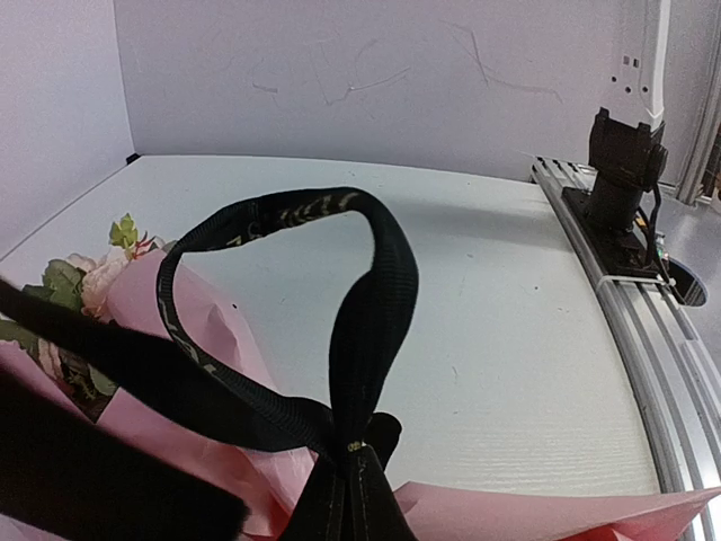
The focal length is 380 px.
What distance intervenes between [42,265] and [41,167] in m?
0.212

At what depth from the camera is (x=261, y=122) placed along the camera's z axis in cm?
60.5

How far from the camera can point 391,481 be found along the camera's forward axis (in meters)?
0.194

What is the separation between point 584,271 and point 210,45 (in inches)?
25.07

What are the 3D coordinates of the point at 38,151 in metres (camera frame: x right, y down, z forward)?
(-0.485, -0.174, 0.442)

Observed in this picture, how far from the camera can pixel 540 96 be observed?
495 mm

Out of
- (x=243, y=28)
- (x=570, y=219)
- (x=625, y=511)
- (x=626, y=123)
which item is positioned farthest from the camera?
(x=243, y=28)

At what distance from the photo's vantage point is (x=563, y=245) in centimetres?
39.9

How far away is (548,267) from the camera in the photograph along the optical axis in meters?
0.364

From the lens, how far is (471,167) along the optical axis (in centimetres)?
57.9

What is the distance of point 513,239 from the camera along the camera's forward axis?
1.332 feet

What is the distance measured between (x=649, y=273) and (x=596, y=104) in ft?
1.015

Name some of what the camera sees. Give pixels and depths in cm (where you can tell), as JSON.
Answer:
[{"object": "ribbon", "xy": [372, 283]}, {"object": "flowers", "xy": [96, 276], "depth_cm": 22.3}]

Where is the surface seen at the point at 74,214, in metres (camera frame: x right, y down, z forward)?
(-0.404, -0.071, 0.459)

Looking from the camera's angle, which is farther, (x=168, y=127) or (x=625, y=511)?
(x=168, y=127)

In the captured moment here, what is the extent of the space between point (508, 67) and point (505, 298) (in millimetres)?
367

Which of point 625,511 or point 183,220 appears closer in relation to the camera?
point 625,511

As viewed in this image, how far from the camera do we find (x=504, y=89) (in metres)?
0.501
